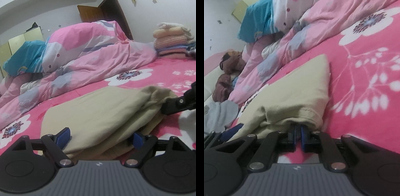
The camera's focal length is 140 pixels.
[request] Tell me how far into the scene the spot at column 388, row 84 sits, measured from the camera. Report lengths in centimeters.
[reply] 14.0 centimetres
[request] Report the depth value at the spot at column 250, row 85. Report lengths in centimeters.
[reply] 74.0 centimetres
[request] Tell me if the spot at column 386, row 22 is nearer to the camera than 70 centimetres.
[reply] Yes
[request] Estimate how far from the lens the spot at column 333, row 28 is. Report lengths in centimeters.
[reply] 49.0 centimetres
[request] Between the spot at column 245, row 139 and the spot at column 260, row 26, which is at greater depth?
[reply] The spot at column 260, row 26
